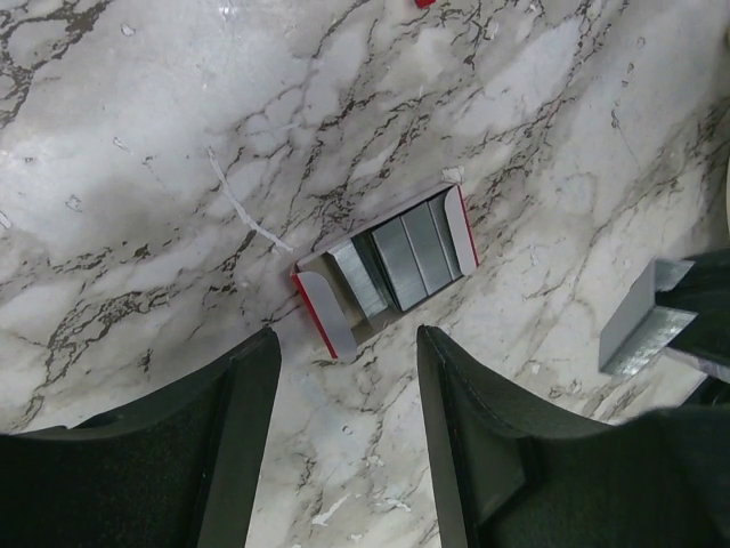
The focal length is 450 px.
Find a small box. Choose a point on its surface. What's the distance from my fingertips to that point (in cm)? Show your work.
Where the fingertips would meet: at (347, 335), depth: about 14.9 cm
Small box: at (361, 282), depth: about 16.4 cm
Ahead = object depth - fingertip depth = 16.4 - 14.9 = 1.5 cm
Right of the fingertips: about 0.4 cm
Down from the fingertips: about -1.8 cm
Distance = sqrt(ahead^2 + right^2 + down^2) = sqrt(1.5^2 + 0.4^2 + (-1.8)^2) = 2.4 cm
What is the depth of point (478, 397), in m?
0.085
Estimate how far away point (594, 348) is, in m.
0.264
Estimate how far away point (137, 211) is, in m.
0.130
